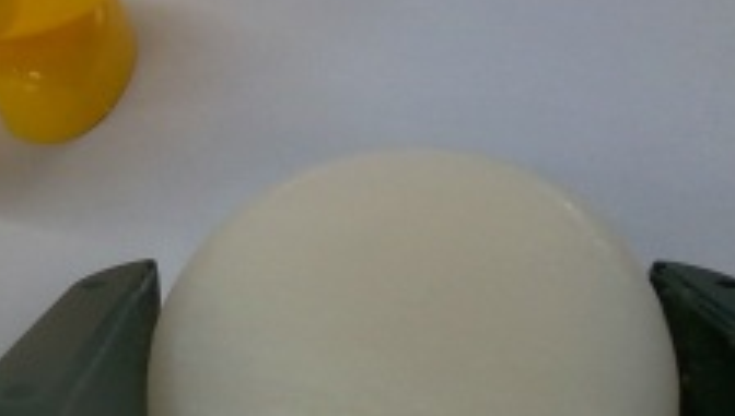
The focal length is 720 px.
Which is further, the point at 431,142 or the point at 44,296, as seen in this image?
the point at 431,142

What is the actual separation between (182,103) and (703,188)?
11.5 centimetres

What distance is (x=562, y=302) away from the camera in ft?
0.25

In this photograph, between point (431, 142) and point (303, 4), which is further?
point (303, 4)

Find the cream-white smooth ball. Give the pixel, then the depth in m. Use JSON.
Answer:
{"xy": [411, 401], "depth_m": 0.069}

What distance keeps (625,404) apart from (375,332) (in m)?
0.03

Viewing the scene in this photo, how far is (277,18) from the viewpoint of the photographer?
188 mm

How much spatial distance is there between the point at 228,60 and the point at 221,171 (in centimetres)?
3.8

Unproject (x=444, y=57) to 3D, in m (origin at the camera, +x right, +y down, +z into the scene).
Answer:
(0.018, -0.036, 0.174)

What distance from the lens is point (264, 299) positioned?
0.08 m

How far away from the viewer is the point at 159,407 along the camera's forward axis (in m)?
0.07

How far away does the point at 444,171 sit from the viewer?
86 millimetres

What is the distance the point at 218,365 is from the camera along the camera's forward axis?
7.3cm

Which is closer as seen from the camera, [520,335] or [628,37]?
[520,335]

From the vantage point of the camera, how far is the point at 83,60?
0.524ft

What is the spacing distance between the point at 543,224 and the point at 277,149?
3.41 inches

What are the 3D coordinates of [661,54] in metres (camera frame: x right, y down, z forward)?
(0.068, -0.035, 0.170)

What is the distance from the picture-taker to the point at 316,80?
0.17m
